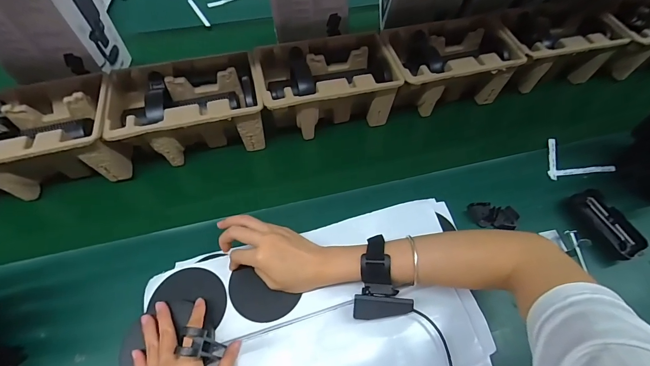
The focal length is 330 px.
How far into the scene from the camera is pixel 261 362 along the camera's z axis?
38.4 centimetres

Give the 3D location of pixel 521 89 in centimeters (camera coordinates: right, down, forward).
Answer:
(40.5, -19.4, 65.3)

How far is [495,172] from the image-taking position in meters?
0.540

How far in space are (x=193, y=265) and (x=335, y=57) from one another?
41.3 centimetres

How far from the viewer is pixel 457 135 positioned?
70.0cm

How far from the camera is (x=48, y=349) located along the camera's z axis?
0.418m

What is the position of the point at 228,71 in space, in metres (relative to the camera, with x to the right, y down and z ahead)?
(-0.156, -0.182, 0.541)

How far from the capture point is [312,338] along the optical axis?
1.280 feet

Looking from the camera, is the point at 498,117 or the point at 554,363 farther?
the point at 498,117

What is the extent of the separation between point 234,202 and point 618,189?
71.1cm

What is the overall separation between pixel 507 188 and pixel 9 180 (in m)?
0.757

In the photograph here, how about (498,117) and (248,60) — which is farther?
(498,117)

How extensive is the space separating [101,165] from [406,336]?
495mm

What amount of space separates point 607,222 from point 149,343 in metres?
0.649

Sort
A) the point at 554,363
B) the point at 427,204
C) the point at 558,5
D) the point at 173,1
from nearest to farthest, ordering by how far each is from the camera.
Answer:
the point at 554,363 < the point at 427,204 < the point at 558,5 < the point at 173,1

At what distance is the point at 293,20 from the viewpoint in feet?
2.086

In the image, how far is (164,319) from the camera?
0.391 m

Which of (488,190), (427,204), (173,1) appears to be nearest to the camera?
(427,204)

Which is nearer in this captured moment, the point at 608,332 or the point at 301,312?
the point at 608,332

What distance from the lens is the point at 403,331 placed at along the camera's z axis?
0.388 meters

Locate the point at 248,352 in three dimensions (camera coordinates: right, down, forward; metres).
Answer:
(-0.088, 0.198, 0.388)

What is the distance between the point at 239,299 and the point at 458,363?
27.1 cm

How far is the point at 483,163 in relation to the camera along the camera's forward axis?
549 millimetres
